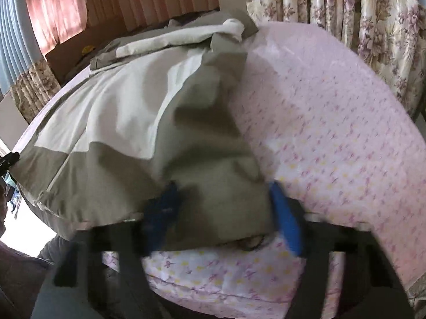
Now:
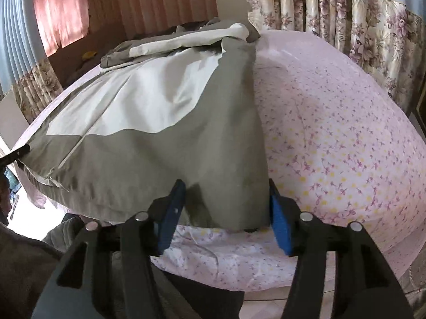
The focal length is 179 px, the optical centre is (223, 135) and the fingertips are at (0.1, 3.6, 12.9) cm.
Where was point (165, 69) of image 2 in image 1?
[148, 71]
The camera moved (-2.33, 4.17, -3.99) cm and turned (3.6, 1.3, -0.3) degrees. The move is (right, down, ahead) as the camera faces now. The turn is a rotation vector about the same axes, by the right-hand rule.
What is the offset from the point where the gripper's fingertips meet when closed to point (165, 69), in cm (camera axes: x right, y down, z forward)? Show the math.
In image 1: (148, 71)
Lens distortion: too large to triangulate
Depth ~ 27.6 cm
Right of the camera ~ -9.7 cm
Down from the camera ~ -11.1 cm
From the fingertips = (right, down, depth) - fingertips = (-9.7, -11.1, 27.6) - (0.1, 3.6, 12.9) = (-9.8, -14.7, 14.7) cm
Between the fingers? no
